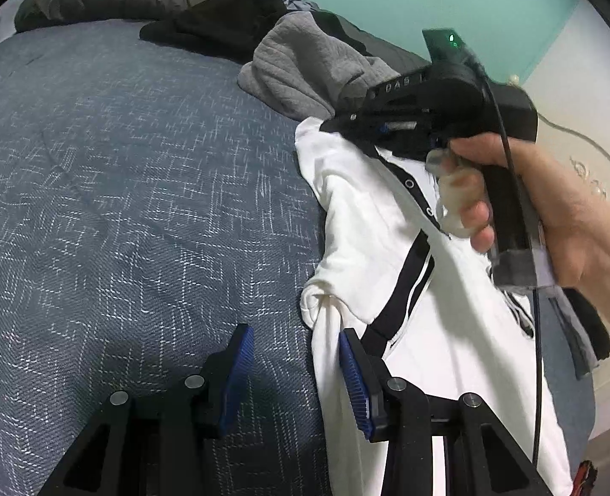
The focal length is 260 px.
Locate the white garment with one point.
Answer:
(384, 212)

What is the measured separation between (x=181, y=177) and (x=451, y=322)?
0.257 metres

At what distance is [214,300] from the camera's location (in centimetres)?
12.7

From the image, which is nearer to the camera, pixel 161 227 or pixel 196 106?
pixel 161 227

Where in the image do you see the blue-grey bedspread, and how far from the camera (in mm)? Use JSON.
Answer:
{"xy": [124, 186], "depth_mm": 139}

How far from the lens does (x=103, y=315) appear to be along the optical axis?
0.091m

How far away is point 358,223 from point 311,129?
0.145m

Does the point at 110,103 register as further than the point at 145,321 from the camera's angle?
Yes

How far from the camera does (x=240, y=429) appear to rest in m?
0.094

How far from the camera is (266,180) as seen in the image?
0.206 metres

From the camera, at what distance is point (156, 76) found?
24.7 centimetres

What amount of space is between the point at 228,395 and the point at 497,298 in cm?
38.0

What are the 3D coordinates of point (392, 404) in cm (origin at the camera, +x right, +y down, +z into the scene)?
(3.2, 5.6, 8.0)

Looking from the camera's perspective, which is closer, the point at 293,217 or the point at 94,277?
the point at 94,277

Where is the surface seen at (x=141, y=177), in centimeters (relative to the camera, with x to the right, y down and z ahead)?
(-11.1, -5.0, 15.0)

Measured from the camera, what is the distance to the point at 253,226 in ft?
0.558

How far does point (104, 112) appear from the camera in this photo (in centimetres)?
16.9

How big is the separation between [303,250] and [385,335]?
78 millimetres

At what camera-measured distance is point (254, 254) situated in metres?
0.157
